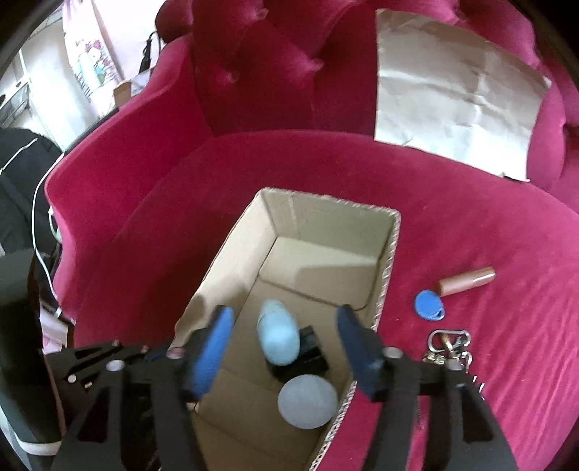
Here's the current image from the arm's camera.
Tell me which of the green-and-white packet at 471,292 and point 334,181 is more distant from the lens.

no green-and-white packet in view

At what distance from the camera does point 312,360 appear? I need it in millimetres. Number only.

139

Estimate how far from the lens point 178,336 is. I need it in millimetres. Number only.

134

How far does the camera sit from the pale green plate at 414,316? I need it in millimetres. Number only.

not in frame

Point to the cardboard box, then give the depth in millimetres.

389,252, 139 millimeters

